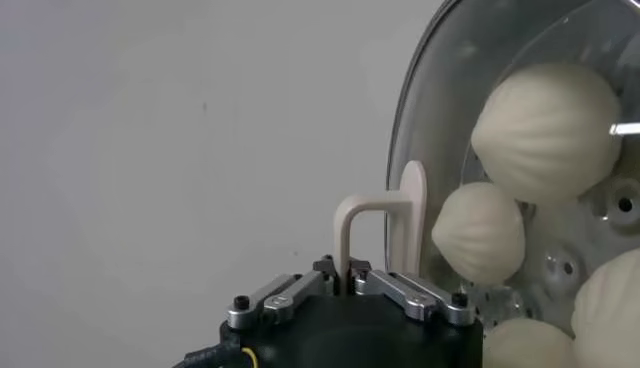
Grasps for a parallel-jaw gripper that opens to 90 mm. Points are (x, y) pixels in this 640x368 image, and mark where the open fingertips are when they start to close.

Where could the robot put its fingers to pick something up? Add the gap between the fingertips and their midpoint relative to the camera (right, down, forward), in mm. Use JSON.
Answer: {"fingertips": [[516, 204], [576, 60]], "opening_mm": 88, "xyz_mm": [122, -25, 182]}

